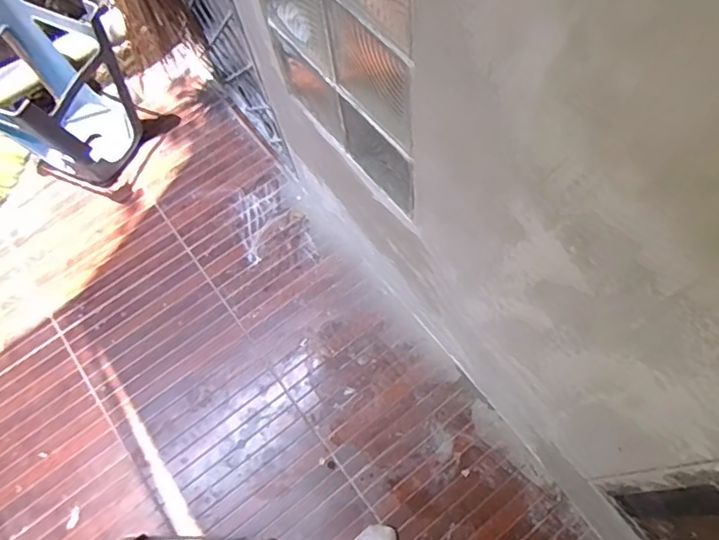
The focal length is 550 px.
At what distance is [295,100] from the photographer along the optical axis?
1.138 metres

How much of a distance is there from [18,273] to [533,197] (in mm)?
1532

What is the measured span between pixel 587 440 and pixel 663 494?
0.192 m

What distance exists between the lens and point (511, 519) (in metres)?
1.247

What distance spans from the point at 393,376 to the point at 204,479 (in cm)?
51.7

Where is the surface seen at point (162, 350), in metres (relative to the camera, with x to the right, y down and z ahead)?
(-0.513, 0.214, 1.509)

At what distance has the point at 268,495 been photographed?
1349 millimetres

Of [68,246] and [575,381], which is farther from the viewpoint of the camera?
[68,246]

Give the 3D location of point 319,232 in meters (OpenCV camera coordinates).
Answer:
(-0.106, -0.104, 1.567)

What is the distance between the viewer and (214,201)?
1.663 m

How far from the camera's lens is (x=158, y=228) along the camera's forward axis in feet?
5.383

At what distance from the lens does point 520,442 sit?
1.299m

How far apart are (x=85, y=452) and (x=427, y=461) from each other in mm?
842

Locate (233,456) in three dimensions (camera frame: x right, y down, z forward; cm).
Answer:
(-30.3, 45.6, 138.0)

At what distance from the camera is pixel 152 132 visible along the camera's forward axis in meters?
1.729

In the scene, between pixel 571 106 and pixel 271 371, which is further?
pixel 271 371

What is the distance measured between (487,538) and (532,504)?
0.425ft

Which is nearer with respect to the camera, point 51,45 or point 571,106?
point 571,106

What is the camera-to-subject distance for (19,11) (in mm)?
1461

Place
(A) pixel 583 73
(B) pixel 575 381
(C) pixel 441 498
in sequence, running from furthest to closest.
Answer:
(C) pixel 441 498 > (B) pixel 575 381 > (A) pixel 583 73

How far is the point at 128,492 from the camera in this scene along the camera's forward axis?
1.382 metres

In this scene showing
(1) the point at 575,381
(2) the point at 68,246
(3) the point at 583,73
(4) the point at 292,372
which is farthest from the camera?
(2) the point at 68,246

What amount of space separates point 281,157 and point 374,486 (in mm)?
948
